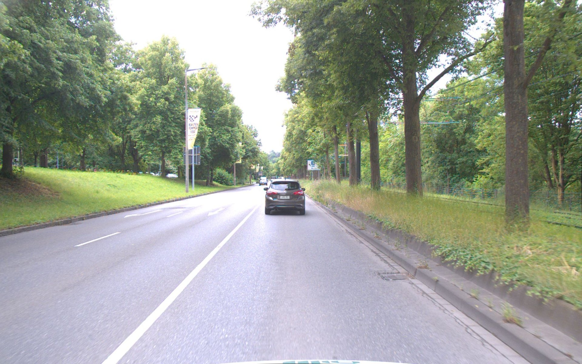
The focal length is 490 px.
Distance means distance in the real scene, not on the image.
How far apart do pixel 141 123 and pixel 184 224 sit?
44.4 m

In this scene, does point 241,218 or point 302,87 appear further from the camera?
point 302,87

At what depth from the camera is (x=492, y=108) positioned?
37928 millimetres

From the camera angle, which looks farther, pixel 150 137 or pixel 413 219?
pixel 150 137

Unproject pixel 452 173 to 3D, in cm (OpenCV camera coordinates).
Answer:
(1779, -58, 5550)

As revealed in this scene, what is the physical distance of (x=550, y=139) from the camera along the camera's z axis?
3275 cm

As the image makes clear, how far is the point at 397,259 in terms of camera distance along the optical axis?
30.9 feet

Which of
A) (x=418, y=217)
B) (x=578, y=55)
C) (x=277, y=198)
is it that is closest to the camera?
(x=578, y=55)

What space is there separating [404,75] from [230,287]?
508 inches

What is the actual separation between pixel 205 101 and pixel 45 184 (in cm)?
4275

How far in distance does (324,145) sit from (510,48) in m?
39.7

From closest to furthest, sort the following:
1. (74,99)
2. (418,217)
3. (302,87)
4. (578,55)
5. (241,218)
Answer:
(578,55) → (418,217) → (241,218) → (74,99) → (302,87)

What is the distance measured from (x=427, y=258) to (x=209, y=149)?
60.7 meters

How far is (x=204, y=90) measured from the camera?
229 ft

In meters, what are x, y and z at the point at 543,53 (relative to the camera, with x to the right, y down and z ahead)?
(4.84, -2.34, 9.57)

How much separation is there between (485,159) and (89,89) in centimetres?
3556

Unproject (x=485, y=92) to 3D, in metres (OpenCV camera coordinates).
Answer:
(14.75, -6.44, 38.05)

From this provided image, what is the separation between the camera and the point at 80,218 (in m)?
19.3

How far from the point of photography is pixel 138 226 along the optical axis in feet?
54.0

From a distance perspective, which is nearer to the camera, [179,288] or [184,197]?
[179,288]

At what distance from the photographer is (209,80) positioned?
227 feet

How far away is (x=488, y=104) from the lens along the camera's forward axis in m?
38.0

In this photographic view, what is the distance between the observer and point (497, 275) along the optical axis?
238 inches
